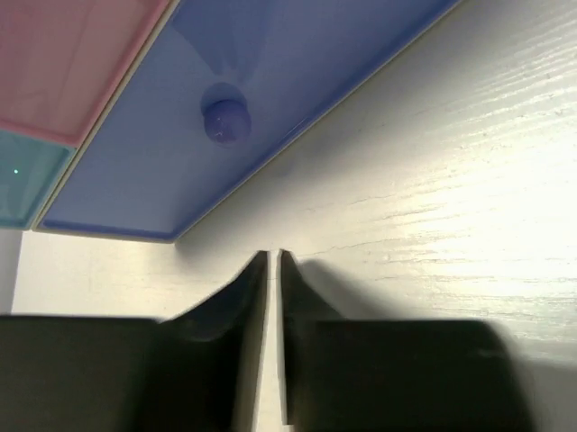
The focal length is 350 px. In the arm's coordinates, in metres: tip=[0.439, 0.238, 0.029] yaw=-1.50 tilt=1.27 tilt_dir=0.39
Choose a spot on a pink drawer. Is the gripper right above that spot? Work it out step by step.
Pink drawer: at (67, 49)
Where the gripper would land: (295, 263)
Gap right in the image ≈ 0.003 m
Gap up in the image ≈ 0.052 m
Image right, in the arm's axes = (cos(yaw), sin(yaw)) = (cos(-1.50), sin(-1.50)) = (0.071, -0.997)
Image up, in the arm's axes = (-sin(yaw), cos(yaw)) = (0.997, 0.071)
Move = gap right × image right + gap up × image up = 0.003 × (0.071, -0.997) + 0.052 × (0.997, 0.071) = (0.052, 0.001) m
Goal = tip + move = (0.439, 0.238) + (0.052, 0.001) = (0.491, 0.239) m
Distance to move = √(0.052² + 0.001²) = 0.052 m
Lined up (within 0.02 m)? 0.052 ≥ 0.02, so no
